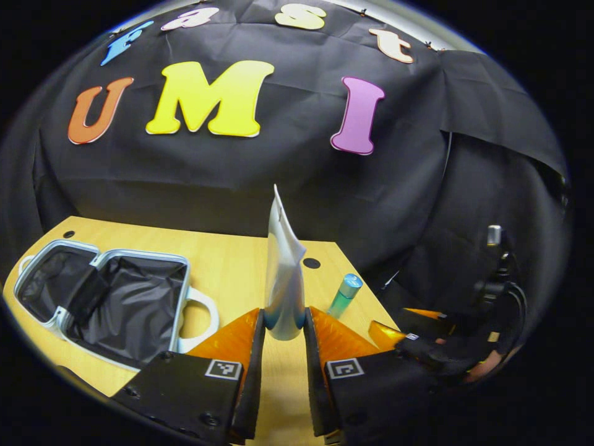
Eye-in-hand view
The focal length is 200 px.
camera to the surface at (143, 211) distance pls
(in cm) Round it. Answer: 49 centimetres
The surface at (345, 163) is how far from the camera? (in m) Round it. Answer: 0.56 metres
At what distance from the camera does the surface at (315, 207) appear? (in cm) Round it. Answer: 62 centimetres
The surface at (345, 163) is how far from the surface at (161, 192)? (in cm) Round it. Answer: 57 centimetres
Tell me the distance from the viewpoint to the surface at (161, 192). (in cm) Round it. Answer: 48 centimetres
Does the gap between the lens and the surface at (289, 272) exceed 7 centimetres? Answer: yep
